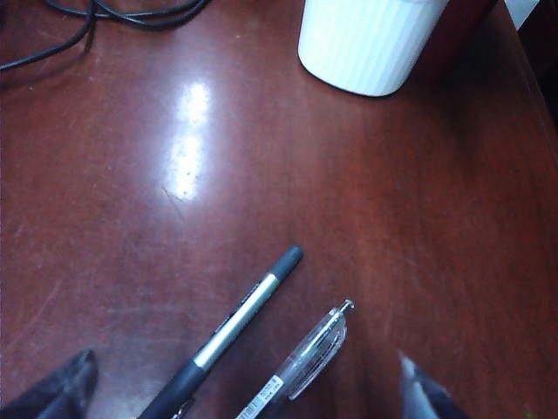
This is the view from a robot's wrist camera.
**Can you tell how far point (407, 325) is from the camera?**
Point (407, 325) sits 21.7 cm from the camera.

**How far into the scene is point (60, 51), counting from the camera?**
The estimated depth of point (60, 51) from the camera is 26.5 cm.

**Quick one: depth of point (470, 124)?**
The z-distance from the camera to point (470, 124) is 29.8 cm.

